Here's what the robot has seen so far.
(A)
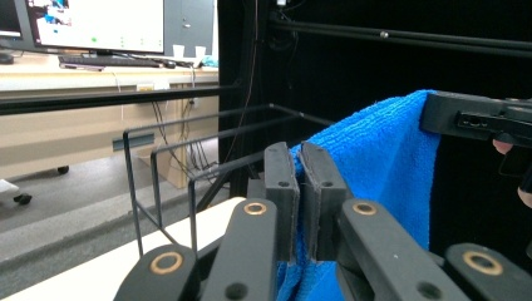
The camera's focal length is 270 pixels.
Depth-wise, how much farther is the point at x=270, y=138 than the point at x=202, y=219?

100.5 centimetres

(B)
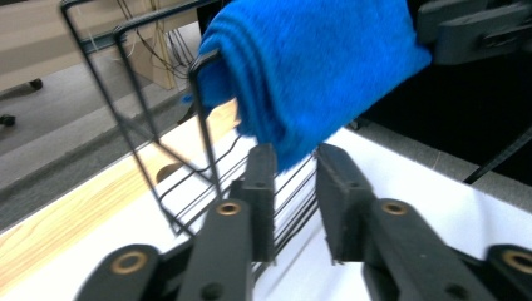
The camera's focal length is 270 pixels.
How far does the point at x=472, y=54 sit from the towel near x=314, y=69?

10.6 centimetres

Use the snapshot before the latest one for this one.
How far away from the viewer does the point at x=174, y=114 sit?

151.1 centimetres

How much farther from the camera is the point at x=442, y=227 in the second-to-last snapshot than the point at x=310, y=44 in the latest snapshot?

97.3 centimetres

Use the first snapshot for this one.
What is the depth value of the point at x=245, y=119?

142.8 centimetres

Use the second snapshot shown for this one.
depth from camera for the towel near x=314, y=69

12.5 centimetres

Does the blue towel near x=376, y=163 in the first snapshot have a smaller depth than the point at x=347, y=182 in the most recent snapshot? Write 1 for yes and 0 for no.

0

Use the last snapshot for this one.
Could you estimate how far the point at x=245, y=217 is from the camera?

6.7 centimetres

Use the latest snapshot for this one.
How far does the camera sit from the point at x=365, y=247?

7.4 centimetres

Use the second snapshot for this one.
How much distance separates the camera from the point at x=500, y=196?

105.9 centimetres

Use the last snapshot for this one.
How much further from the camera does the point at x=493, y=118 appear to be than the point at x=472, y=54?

84.8 centimetres

